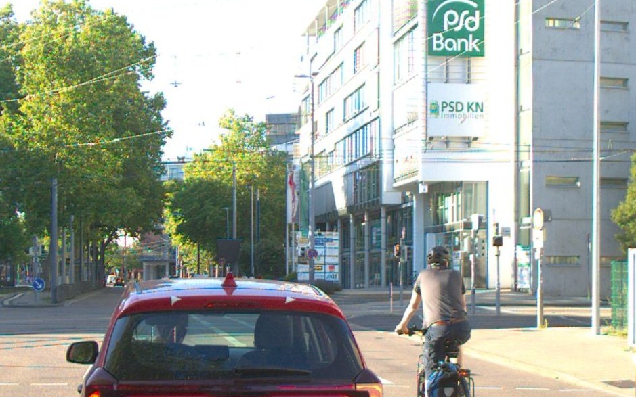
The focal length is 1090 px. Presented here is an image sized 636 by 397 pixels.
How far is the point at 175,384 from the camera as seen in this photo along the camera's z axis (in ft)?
16.6

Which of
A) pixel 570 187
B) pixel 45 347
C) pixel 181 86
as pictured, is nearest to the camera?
pixel 45 347

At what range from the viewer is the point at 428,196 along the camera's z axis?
76153 mm

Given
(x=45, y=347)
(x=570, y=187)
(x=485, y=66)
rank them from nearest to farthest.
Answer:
1. (x=45, y=347)
2. (x=570, y=187)
3. (x=485, y=66)

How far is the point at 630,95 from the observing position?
65480 mm

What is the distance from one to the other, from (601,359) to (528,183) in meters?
44.2

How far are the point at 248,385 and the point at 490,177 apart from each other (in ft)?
210

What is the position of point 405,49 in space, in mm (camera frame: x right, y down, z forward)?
(5728, -9318, 73439)

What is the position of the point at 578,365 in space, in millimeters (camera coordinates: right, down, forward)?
(4392, 2712, 18710)

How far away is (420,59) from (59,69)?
856 inches

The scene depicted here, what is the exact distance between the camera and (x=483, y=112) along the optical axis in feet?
224

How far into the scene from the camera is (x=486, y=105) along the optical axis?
68571 mm

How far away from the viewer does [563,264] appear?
6339 centimetres

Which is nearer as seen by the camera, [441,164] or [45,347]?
[45,347]

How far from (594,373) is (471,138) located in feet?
168

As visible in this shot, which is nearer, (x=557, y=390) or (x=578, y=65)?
(x=557, y=390)

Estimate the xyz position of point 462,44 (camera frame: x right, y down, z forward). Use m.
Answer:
(8.74, -8.89, 67.97)

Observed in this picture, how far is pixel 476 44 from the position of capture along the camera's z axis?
68.2 meters

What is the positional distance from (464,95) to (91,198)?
23.3 m

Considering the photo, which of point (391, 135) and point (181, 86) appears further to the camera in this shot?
point (391, 135)

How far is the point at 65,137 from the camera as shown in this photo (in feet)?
202

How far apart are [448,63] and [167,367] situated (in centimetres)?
6424

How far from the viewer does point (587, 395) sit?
49.6ft
